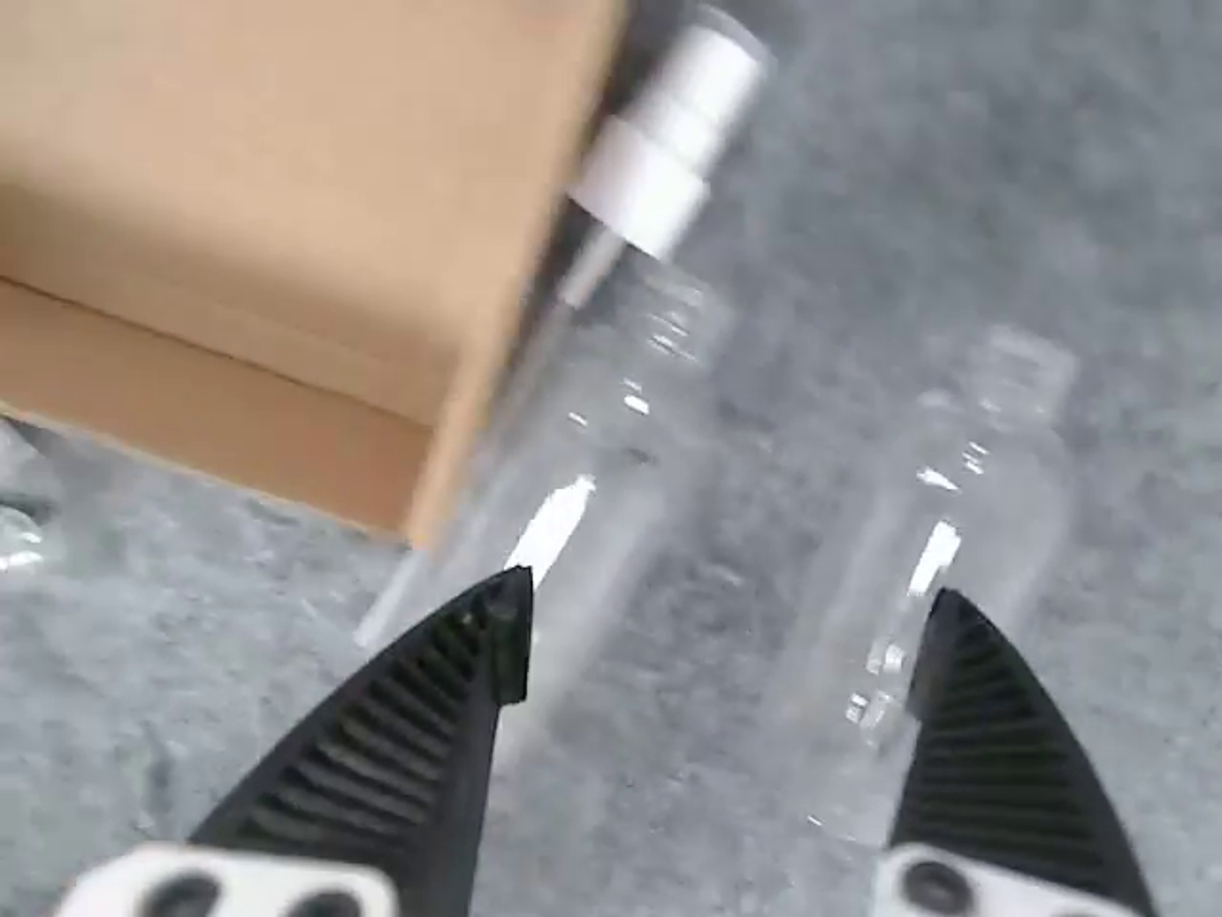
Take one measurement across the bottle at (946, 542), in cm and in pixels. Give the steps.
Physical size ≈ 13.2 cm
Edges: (791, 792), (1066, 352)
Size in the image = √((1066 − 791)² + (792 − 352)²) = 519 px
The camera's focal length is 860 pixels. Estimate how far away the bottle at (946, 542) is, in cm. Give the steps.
Depth = focal length × physical size / size in the image = 860 × 13.2 / 519 = 21.9 cm
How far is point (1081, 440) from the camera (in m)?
0.196
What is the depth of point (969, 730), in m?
0.098
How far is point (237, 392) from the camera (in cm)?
17.9
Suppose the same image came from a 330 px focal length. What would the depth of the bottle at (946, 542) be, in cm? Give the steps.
Depth = focal length × physical size / size in the image = 330 × 13.2 / 519 = 8.4 cm
